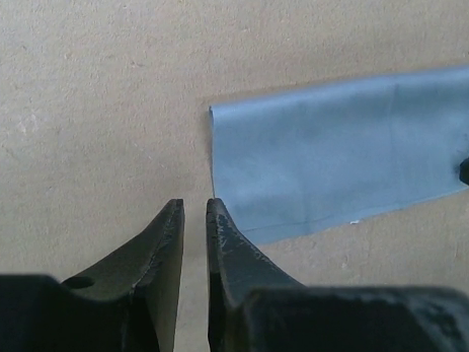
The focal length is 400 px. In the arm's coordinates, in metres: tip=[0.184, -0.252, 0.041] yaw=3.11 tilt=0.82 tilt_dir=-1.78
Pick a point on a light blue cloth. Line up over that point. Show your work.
Light blue cloth: at (309, 160)
Where the gripper would land: (186, 196)
Offset right in the image ≈ 0.058 m
Offset up in the image ≈ 0.016 m
Image right, in the arm's axes = (cos(yaw), sin(yaw)) = (cos(3.11), sin(3.11)) = (-1.000, 0.032)
Image up, in the arm's axes = (-sin(yaw), cos(yaw)) = (-0.032, -1.000)
Move = offset right · image right + offset up · image up = 0.058 · (-1.000, 0.032) + 0.016 · (-0.032, -1.000) = (-0.059, -0.014) m
Target = tip + move = (0.184, -0.252) + (-0.059, -0.014) = (0.125, -0.266) m
Length of the move = √((-0.059)² + (-0.014)²) = 0.061 m
Lined up before moving (within 0.02 m)? 0.061 ≥ 0.02, so no
